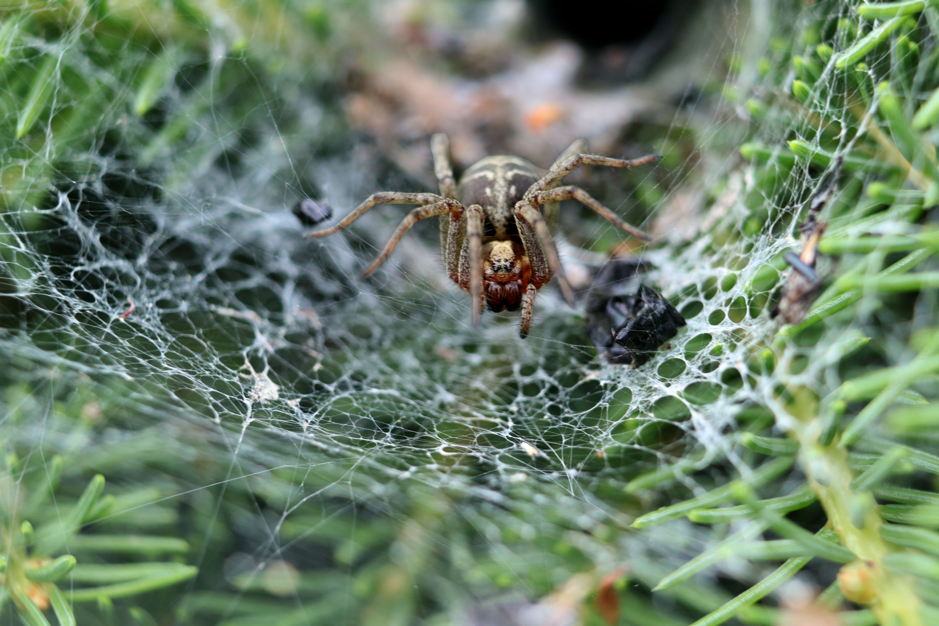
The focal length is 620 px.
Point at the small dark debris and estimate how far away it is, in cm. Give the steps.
Pixel: (806, 258)
Endpoints: (789, 322), (839, 157)
Size in pixels = sqrt((839 - 789)**2 + (322 - 157)**2) = 172 px
True size ~ 1.3 cm
Depth = focal length * true size / size in pixels = 620 * 1.3 / 172 = 4.7 cm
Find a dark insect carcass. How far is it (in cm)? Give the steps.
Pixel: (628, 314)
Endpoints: (607, 263), (646, 360)
Size in pixels = sqrt((646 - 607)**2 + (360 - 263)**2) = 105 px
True size ~ 1.0 cm
Depth = focal length * true size / size in pixels = 620 * 1.0 / 105 = 5.9 cm
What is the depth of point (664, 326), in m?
0.06
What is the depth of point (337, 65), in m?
0.08
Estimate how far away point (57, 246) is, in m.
0.06
